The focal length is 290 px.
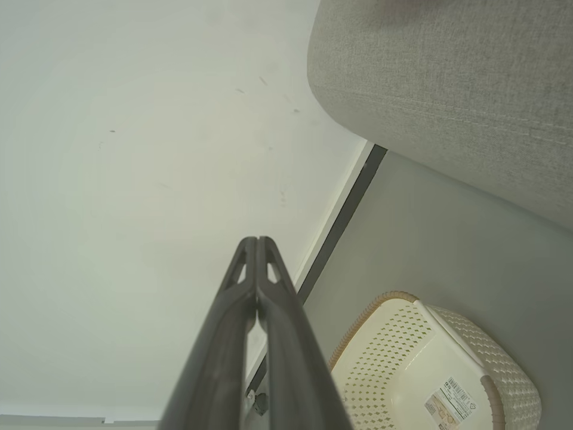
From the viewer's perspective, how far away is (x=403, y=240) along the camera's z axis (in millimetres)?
637

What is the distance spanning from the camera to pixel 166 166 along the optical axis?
60.5 centimetres

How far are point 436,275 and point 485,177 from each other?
37.4 centimetres

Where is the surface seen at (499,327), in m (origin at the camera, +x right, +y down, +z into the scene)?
(0.319, 0.169, 0.438)

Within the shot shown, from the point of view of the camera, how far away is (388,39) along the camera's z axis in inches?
10.17

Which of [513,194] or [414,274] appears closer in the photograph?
[513,194]

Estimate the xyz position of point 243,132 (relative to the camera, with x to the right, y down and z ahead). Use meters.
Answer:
(-0.090, -0.171, 0.617)

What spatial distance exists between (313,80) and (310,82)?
1.3cm

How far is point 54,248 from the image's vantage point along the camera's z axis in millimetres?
617

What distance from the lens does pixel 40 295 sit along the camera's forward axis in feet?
2.165

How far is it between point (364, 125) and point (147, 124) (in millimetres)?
415

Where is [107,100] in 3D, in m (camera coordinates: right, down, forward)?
(-0.325, -0.209, 0.522)

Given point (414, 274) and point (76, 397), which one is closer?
point (414, 274)

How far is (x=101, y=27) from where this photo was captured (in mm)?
473

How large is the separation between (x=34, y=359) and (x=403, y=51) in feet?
3.611

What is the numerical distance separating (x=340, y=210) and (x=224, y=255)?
1.048 feet

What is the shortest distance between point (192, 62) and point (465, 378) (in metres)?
0.713

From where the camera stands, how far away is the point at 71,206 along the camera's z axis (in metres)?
0.588

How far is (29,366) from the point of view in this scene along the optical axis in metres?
0.750

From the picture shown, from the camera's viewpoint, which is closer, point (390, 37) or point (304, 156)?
point (390, 37)

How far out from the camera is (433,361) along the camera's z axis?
20.23 inches

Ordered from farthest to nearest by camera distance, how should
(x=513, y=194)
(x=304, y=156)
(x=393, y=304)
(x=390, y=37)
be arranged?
1. (x=304, y=156)
2. (x=393, y=304)
3. (x=390, y=37)
4. (x=513, y=194)

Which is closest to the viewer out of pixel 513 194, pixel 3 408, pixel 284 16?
pixel 513 194
